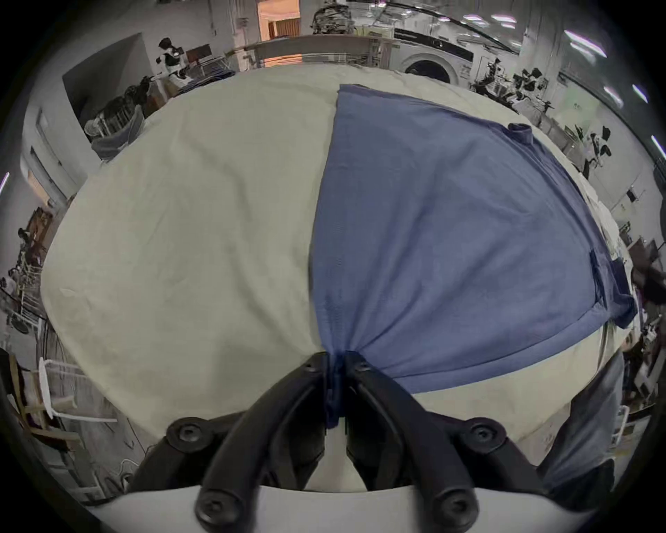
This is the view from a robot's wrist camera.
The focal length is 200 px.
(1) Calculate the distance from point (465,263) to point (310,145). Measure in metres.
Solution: 0.212 metres
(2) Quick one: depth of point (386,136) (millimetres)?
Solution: 218 millimetres
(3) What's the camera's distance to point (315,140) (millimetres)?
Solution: 198 millimetres
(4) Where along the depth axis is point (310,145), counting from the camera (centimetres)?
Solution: 19.3 centimetres
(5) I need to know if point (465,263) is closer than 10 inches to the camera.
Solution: Yes
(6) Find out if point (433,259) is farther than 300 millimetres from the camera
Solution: No
